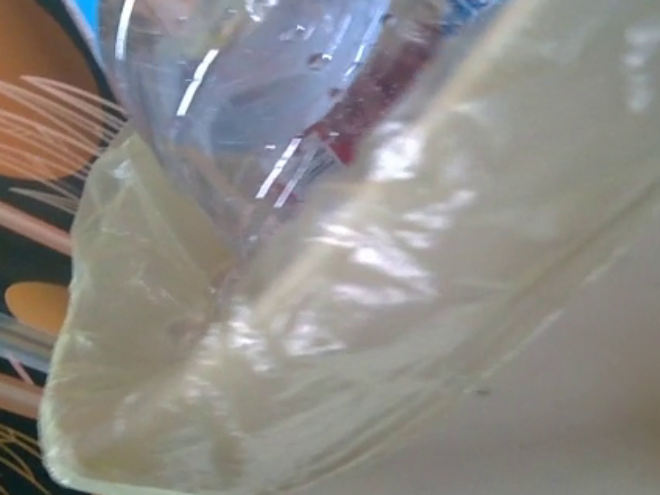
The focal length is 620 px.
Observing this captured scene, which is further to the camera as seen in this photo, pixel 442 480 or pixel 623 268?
pixel 442 480

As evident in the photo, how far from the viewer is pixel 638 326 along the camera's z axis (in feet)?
0.21

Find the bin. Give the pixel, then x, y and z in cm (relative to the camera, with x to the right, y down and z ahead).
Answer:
[634, 313], at (3.3, 0.7, 6.4)

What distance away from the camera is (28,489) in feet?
2.67

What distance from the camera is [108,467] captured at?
0.09 m

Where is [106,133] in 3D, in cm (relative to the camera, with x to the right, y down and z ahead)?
(-19.4, -9.9, 56.5)

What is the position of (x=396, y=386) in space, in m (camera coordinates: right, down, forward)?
(0.008, 0.016, 0.069)

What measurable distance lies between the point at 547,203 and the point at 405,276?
15mm

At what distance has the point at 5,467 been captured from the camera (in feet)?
2.67

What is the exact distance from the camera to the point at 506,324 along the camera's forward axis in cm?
6.4

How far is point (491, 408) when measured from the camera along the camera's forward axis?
7.3 cm

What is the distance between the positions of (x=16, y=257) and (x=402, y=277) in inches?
30.80

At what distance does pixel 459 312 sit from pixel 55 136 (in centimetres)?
58.6

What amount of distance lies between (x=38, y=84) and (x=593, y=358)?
558 millimetres

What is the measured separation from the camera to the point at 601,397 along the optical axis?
0.237 ft

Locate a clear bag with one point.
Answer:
[198,391]

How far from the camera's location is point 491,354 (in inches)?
2.60

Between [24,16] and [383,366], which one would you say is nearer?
[383,366]

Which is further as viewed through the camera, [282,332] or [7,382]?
[7,382]

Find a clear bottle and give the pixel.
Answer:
[260, 33]
